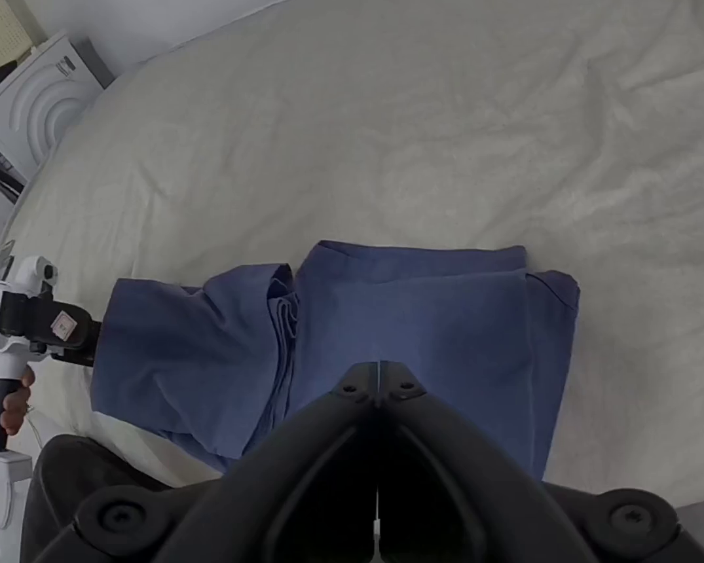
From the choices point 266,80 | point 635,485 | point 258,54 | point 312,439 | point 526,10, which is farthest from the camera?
point 258,54

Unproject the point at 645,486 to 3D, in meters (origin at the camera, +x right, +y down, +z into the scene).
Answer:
(0.166, 0.133, 0.155)

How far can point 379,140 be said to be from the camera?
364mm

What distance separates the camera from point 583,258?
23.3cm

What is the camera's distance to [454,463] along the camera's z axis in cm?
6.9

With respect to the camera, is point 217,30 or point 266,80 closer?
point 266,80

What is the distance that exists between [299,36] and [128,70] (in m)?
1.005

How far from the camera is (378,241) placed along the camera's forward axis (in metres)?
0.306

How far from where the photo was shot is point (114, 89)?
1030mm

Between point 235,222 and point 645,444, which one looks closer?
point 645,444

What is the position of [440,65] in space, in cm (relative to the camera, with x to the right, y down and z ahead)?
(10.8, -26.2, 39.3)

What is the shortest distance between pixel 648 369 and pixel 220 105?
65.4cm

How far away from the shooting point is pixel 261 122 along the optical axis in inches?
18.38

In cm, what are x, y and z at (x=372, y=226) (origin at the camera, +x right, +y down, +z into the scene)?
(1.8, -4.7, 31.6)

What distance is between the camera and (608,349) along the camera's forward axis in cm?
20.1

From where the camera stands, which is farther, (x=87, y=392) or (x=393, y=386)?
(x=87, y=392)

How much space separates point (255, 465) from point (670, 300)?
263mm

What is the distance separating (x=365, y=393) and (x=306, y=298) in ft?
0.633

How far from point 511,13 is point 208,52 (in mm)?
757

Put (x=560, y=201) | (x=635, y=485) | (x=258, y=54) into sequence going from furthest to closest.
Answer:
(x=258, y=54) → (x=560, y=201) → (x=635, y=485)

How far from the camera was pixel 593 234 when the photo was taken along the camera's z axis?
0.236 meters

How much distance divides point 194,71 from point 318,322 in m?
0.765

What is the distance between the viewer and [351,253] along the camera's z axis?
298mm
